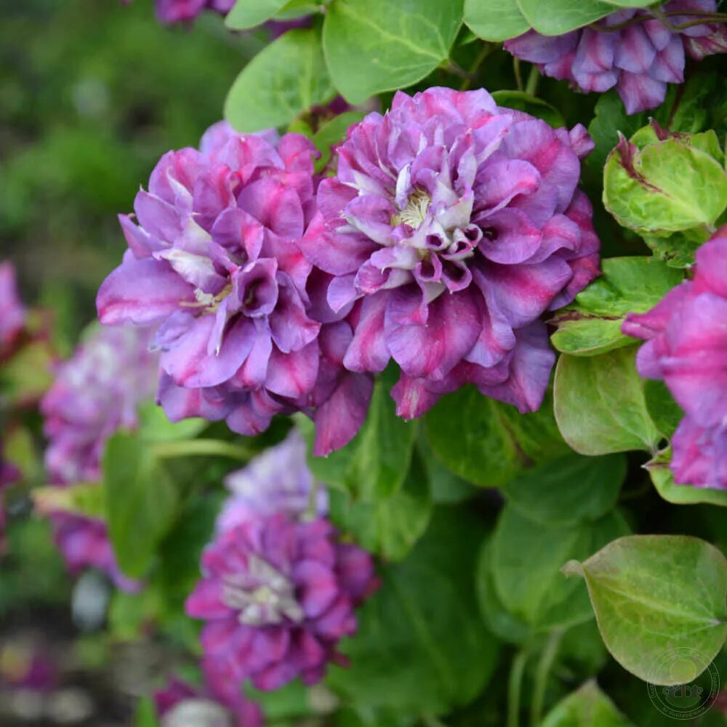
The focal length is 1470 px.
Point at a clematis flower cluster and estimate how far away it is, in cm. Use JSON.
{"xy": [455, 245], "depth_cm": 44.2}
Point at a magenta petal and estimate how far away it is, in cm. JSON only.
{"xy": [141, 293], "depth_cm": 48.5}
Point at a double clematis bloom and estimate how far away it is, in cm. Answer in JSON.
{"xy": [234, 286], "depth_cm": 46.6}
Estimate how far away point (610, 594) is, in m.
0.47
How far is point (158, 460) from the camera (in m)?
0.72
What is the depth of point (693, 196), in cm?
45.4
